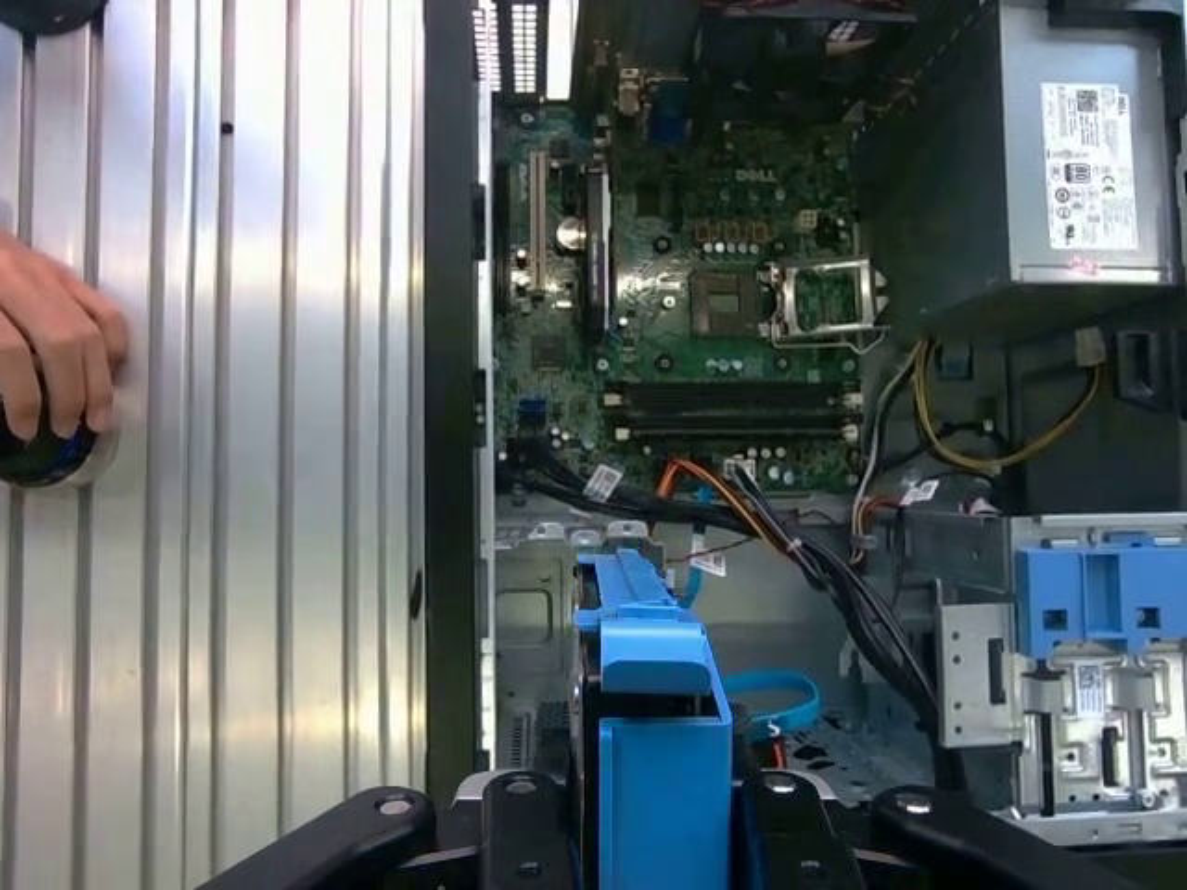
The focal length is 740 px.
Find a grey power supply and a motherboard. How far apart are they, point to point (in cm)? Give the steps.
Grey power supply: pixel (1021, 214), depth ≈ 33.0 cm
Motherboard: pixel (687, 288), depth ≈ 46.1 cm
Difference in the image plane ≈ 13.5 cm
Depth difference = 46.1 − 33.0 = 13.1 cm
Total distance = √(difference in the image plane² + depth difference²) = √(13.5² + 13.1²) = 18.8 cm
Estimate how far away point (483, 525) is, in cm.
29.4
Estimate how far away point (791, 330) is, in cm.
45.7
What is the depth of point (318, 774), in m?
0.44
